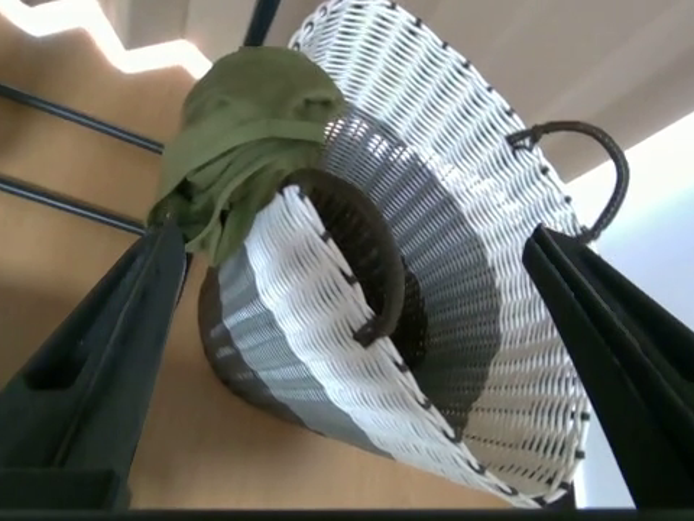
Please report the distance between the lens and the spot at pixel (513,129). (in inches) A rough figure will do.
I'd say 22 inches.
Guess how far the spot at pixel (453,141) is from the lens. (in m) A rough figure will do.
Depth: 0.62 metres.
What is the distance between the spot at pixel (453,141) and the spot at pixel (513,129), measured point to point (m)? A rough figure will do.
~0.08 metres
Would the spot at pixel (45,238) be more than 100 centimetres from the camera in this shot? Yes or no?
no
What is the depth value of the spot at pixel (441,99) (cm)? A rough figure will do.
The camera is 60 centimetres from the spot at pixel (441,99).
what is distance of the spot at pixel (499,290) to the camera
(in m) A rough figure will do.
It's about 0.64 metres away.
